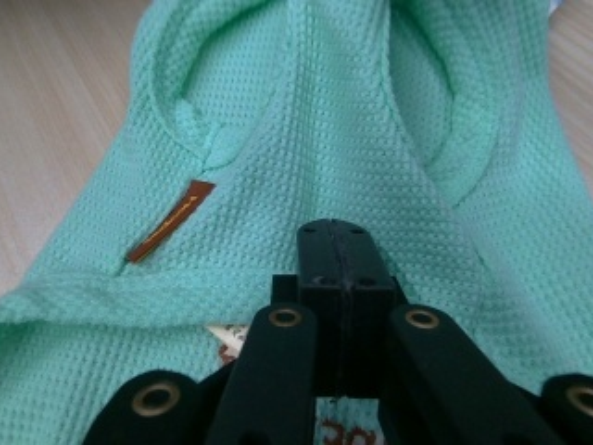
Please compare the point at x=202, y=138 and the point at x=202, y=293 and say which is nearer to the camera.
The point at x=202, y=293.
How much more depth does the small brown tag located at x=173, y=221 have than the point at x=328, y=275? [centimetres]
2.9 centimetres.
Between the green fabric located at x=314, y=121 and the point at x=514, y=351, what's closest to the camera?
The point at x=514, y=351.
Which of the point at x=510, y=121 and the point at x=354, y=206 is at the greater distance from the camera?
The point at x=510, y=121.
How far is the point at x=321, y=62 from where the picture was taken? [centimetres]
12.9 centimetres.
In the actual world, the green fabric located at x=314, y=121 is how far from the small brown tag located at x=173, y=221? [centimetres]
4.6 centimetres.
I'd like to know the distance between the point at x=354, y=206 and the point at x=202, y=293. [centimetres]
4.1 centimetres.
